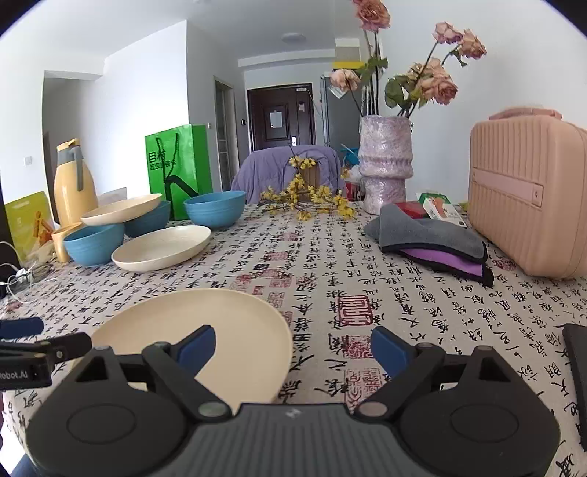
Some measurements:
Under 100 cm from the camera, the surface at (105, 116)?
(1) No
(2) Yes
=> 1
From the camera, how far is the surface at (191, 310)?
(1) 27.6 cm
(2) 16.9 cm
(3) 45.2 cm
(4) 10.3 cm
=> 1
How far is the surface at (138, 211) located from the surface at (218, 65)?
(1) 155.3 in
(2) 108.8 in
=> 1
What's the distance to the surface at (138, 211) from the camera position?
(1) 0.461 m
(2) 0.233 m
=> 1
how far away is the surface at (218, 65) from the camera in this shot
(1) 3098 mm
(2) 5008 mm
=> 1
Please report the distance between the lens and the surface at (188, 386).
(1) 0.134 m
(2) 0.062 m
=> 2
